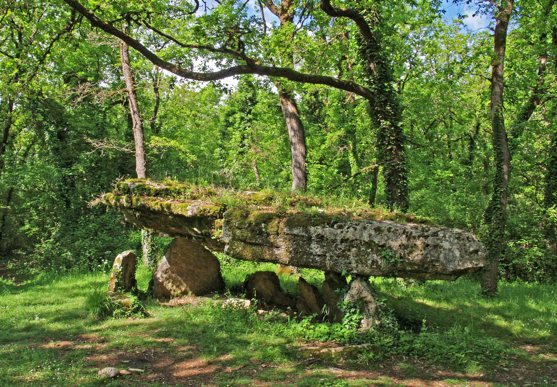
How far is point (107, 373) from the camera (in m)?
4.168
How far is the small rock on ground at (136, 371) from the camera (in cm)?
434.8
